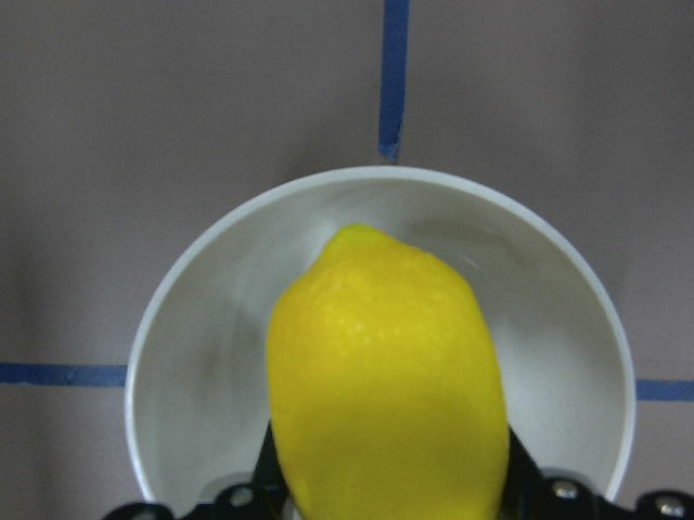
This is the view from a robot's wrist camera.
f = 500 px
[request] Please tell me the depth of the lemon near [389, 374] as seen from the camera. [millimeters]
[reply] 122 mm
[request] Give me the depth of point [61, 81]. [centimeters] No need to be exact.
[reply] 21 cm
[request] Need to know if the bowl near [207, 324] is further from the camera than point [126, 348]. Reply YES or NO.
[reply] NO
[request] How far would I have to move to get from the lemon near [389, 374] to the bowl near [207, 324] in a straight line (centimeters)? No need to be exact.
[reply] 8 cm
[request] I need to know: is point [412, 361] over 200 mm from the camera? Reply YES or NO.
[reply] NO
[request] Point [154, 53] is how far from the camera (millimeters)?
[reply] 203 mm
